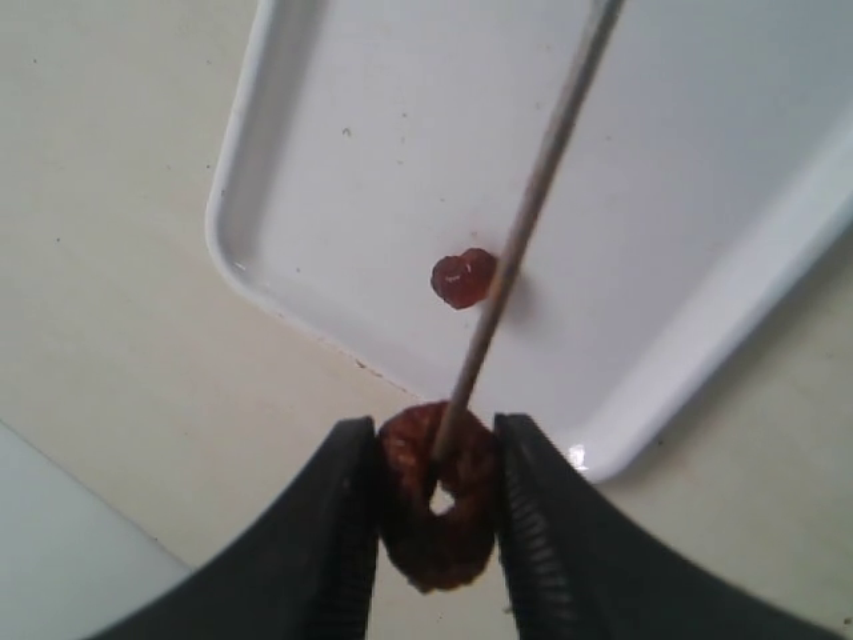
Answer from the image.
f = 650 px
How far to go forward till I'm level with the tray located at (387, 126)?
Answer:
13.8 cm
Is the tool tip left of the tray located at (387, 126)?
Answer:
No
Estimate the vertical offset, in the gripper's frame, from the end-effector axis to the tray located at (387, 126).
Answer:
Up 4.5 cm
